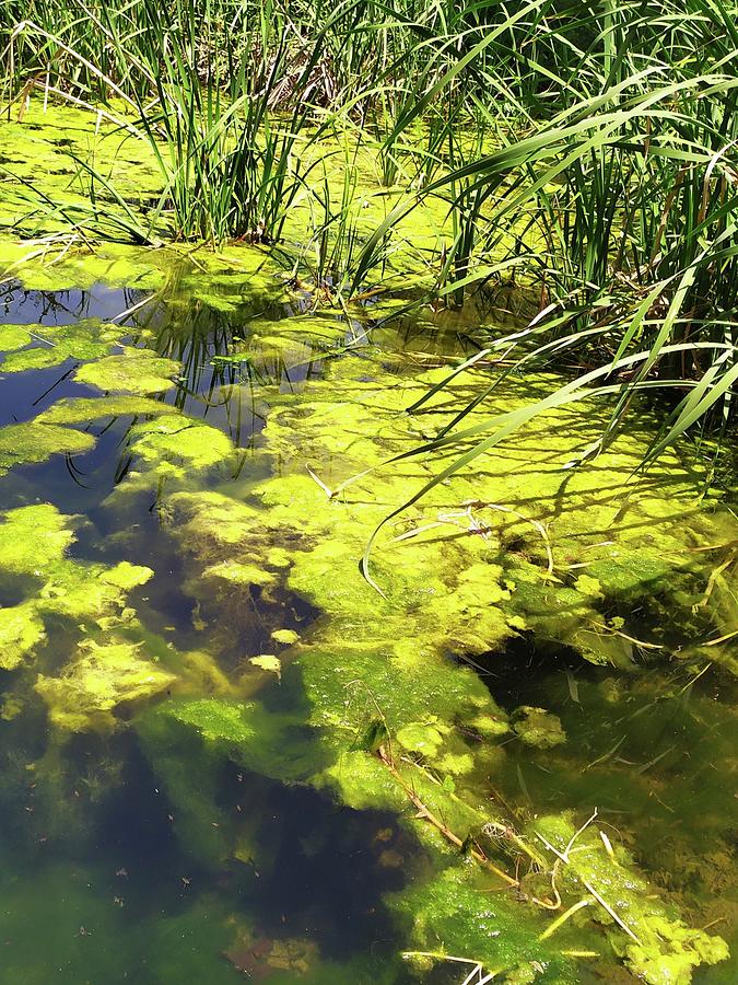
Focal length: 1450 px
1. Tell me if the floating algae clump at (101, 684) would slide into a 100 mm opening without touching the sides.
No.
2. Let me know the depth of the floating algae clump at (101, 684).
314.0 cm.
